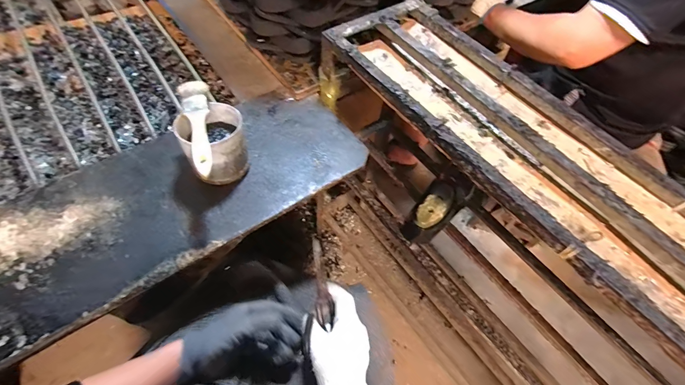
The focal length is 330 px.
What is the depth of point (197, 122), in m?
0.444
